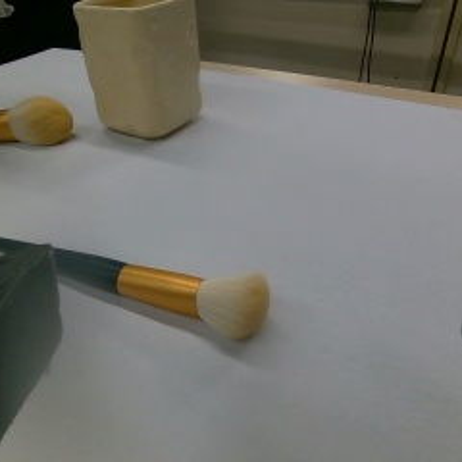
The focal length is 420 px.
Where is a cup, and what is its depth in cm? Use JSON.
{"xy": [137, 33], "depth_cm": 31.4}
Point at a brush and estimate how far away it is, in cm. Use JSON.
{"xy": [228, 301], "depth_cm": 18.3}
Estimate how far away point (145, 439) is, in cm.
15.9
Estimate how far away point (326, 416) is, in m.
0.163
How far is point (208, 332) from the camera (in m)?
0.199
